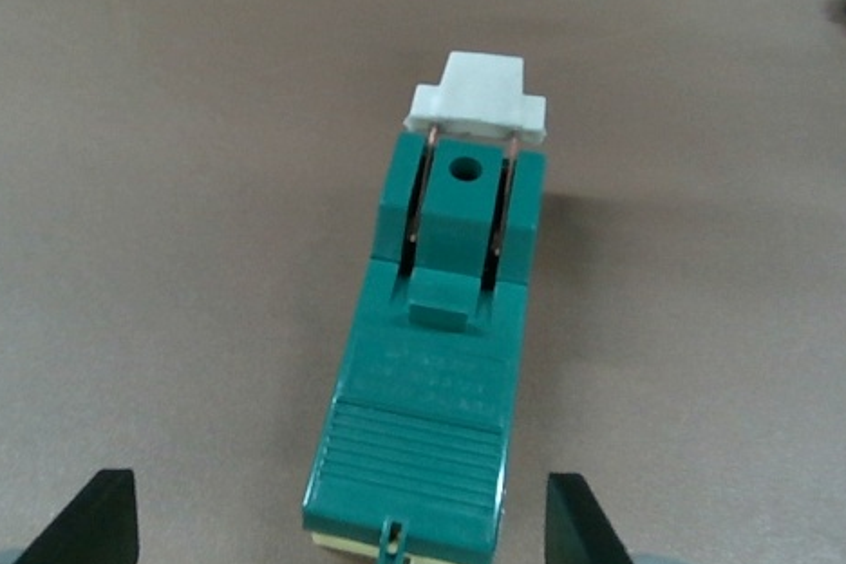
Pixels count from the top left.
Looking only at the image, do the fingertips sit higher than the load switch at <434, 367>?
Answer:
no
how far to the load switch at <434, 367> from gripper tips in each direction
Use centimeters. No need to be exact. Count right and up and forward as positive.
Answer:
(2, 3, 1)
